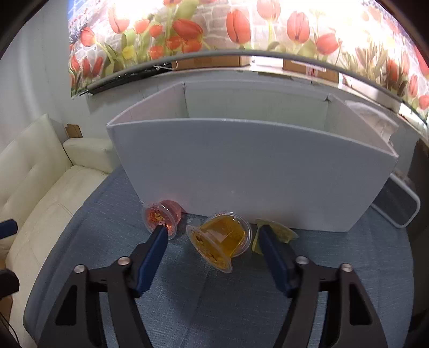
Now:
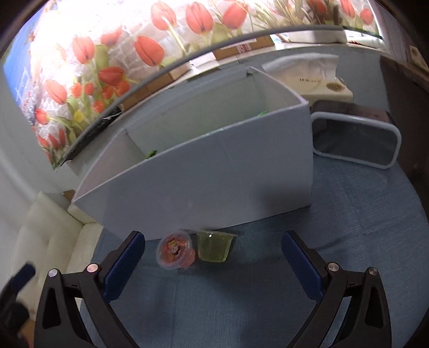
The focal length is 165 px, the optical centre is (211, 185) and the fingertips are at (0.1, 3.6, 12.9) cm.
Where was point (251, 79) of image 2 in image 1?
[326, 104]
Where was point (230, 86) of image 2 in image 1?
[308, 102]
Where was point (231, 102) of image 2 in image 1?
[301, 115]
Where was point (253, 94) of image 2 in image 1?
[321, 117]
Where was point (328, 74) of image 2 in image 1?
[384, 135]
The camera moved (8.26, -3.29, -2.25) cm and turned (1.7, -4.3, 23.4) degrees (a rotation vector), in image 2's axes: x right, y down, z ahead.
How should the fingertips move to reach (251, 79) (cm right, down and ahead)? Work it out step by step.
Match in image 1: (326, 104)
Lens distortion: too large to triangulate
Estimated depth ≈ 22.8 cm
Right of the camera ≈ 6.6 cm
Down from the camera ≈ -17.7 cm
From the fingertips = (right, down, depth) - fingertips = (6.6, -17.7, 22.8) - (0.1, 3.6, 12.9) = (6.5, -21.3, 9.9) cm
Between the fingers? no
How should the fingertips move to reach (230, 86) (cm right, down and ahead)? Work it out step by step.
Match in image 1: (308, 102)
Lens distortion: too large to triangulate
Estimated depth ≈ 24.1 cm
Right of the camera ≈ 3.2 cm
Down from the camera ≈ -16.7 cm
From the fingertips = (right, down, depth) - fingertips = (3.2, -16.7, 24.1) - (0.1, 3.6, 12.9) = (3.1, -20.3, 11.2) cm
Between the fingers? no
